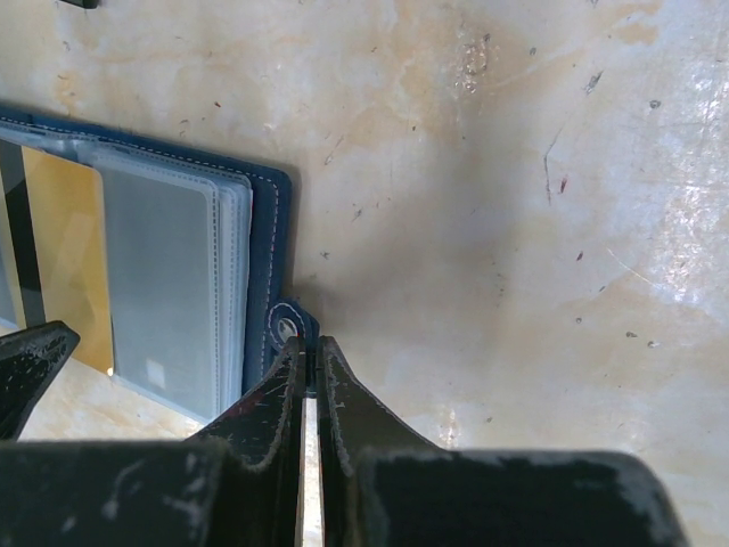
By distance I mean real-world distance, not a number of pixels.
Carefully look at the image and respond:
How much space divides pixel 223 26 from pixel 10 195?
107 mm

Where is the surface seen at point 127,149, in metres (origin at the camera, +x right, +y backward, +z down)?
(-0.076, -0.152, -0.040)

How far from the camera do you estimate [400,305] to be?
15.0 centimetres

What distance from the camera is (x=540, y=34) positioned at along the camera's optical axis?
11.2 centimetres

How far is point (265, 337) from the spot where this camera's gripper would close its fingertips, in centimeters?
2.3

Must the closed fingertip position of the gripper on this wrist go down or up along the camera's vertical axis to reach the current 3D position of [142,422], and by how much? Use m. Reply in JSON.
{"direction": "down", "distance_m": 0.047}

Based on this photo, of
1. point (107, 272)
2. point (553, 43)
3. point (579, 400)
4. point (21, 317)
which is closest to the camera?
point (553, 43)

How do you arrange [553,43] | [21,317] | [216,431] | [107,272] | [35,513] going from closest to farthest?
[35,513] < [216,431] < [553,43] < [107,272] < [21,317]

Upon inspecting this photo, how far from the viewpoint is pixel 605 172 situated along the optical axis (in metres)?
0.118

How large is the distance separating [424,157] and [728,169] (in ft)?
0.216

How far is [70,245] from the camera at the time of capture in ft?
0.557

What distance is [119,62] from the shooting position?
5.86 inches

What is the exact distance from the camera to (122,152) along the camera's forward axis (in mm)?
150

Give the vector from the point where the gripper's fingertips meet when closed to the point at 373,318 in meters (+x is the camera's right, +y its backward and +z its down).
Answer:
(0.018, -0.007, -0.007)

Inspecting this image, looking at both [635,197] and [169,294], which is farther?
[169,294]

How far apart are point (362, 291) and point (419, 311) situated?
18 millimetres

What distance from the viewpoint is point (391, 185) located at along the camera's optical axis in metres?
0.136

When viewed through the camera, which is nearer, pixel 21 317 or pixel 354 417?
pixel 354 417

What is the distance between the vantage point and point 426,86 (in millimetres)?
123

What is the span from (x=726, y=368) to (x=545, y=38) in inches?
3.60

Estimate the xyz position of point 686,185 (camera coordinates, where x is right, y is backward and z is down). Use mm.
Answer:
(71, -114, -20)

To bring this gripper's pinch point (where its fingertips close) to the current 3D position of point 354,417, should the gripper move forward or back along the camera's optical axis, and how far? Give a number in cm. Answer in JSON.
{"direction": "back", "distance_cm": 6.3}

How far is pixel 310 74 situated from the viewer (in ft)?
0.431

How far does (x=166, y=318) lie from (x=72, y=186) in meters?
0.055

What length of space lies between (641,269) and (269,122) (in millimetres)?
105

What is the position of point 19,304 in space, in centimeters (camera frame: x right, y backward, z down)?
(-14.5, -19.6, 1.3)

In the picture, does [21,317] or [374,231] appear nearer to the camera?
[374,231]
